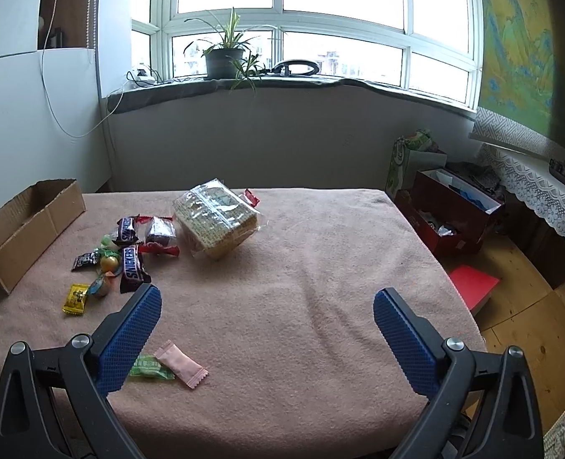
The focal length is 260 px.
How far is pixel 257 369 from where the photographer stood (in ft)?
0.65

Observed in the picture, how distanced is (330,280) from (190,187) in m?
0.76

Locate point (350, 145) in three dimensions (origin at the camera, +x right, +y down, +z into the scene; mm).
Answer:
(252, -303, 883)

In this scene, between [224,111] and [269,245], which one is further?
[224,111]

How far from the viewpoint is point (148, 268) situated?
291mm

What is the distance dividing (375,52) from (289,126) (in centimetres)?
112.8

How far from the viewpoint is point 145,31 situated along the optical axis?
94.6 centimetres

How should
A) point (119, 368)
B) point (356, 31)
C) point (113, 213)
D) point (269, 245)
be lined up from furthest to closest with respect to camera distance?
point (356, 31), point (113, 213), point (269, 245), point (119, 368)

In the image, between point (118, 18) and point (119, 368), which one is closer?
point (119, 368)

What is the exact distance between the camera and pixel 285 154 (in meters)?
0.87

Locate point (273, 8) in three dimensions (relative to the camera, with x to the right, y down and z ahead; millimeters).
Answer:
(-28, -1304, 1107)

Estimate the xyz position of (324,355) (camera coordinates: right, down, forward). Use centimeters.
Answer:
(3.9, 11.5, 21.1)

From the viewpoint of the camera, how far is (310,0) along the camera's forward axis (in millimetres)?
1102

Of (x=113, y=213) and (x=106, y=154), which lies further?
(x=106, y=154)

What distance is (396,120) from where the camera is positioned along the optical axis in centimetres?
83.5

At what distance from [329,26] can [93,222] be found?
1.61 m

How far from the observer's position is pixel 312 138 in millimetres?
852

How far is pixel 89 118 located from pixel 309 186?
2.805 ft

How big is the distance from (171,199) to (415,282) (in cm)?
41.3

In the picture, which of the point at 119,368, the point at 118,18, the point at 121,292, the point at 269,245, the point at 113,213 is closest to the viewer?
the point at 119,368

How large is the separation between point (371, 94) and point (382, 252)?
2.269 ft

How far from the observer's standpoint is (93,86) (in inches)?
24.09

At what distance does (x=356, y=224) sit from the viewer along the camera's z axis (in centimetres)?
38.8
